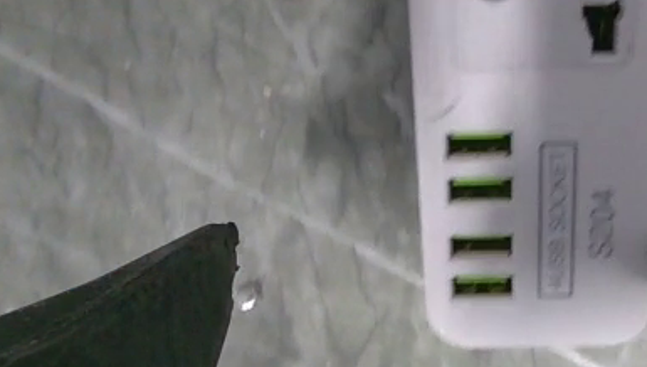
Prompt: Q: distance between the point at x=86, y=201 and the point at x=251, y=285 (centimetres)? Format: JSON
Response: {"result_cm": 4.6}

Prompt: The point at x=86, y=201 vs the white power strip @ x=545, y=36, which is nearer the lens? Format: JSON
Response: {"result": "white power strip @ x=545, y=36"}

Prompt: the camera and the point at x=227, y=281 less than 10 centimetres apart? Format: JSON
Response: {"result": false}

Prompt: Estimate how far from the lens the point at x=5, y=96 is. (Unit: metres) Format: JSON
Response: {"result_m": 0.190}

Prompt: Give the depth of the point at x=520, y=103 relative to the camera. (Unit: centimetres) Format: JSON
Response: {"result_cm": 13.2}

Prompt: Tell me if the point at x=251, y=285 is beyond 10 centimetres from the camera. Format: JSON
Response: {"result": true}

